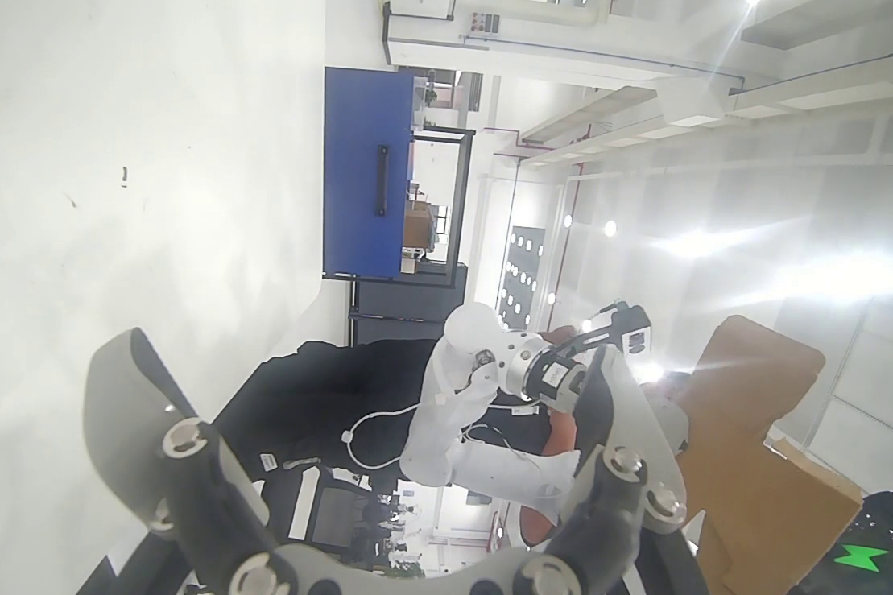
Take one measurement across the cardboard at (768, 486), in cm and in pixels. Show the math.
True size ≈ 21.2 cm
Opposite edges: (723, 323), (795, 584)
Size in the image = √((795 - 723)² + (584 - 323)²) = 271 px
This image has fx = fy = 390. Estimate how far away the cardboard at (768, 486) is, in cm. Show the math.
Depth = focal length × true size / size in the image = 390 × 21.2 / 271 = 30.5 cm
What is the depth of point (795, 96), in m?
3.888
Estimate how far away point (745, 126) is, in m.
4.715
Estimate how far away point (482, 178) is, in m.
7.198
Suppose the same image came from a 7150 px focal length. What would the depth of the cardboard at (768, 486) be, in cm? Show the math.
Depth = focal length × true size / size in the image = 7150 × 21.2 / 271 = 559.3 cm
